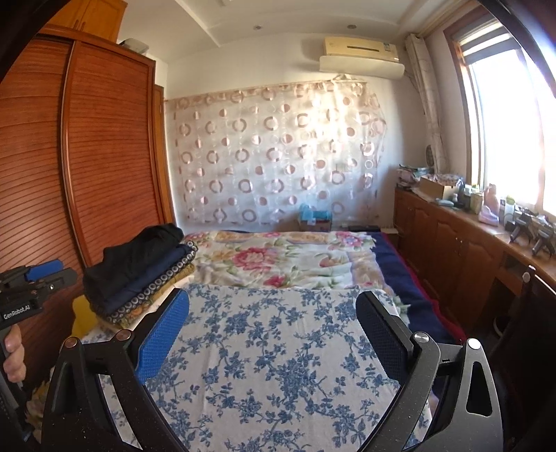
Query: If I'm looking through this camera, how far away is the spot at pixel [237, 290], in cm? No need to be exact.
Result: About 50 cm.
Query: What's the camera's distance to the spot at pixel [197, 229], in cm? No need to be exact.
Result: Estimated at 237 cm.
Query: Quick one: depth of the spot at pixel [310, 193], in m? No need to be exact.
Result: The depth is 2.09 m.
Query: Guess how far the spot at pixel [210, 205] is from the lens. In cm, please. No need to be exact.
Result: Its depth is about 225 cm.
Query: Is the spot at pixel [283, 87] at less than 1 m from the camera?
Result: nope
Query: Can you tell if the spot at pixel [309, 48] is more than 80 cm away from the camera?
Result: yep
